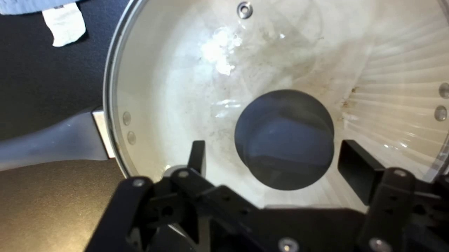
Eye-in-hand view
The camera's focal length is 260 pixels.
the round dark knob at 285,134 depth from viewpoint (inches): 5.8
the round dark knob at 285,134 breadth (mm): 60
